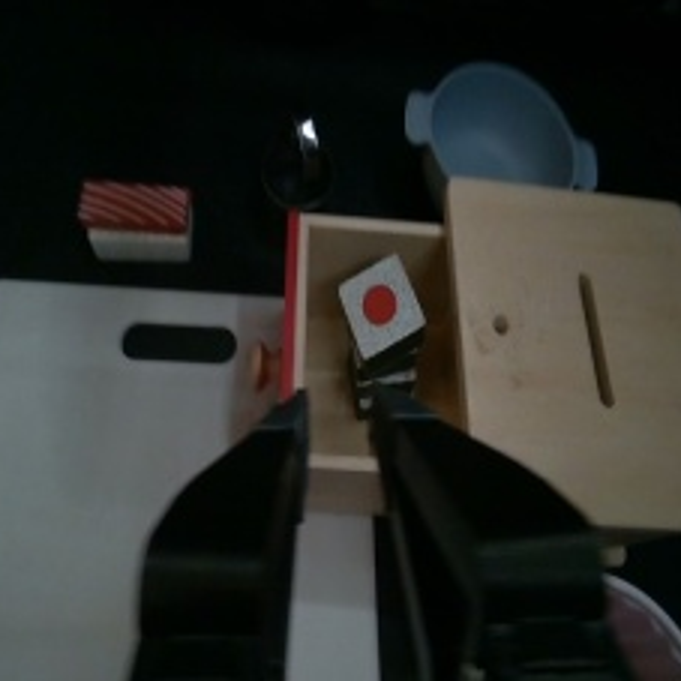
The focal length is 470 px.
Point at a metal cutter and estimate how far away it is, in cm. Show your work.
Position in the image: (301, 163)
Edges: (261, 182), (324, 154)
Apparent size = sqrt((324 - 261)^2 + (182 - 154)^2) = 69 px
Actual size ≈ 5.3 cm
Distance = focal length * actual size / apparent size = 470 * 5.3 / 69 = 36.1 cm
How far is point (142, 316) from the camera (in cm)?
31.6
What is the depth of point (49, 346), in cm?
30.0
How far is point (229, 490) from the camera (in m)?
0.087
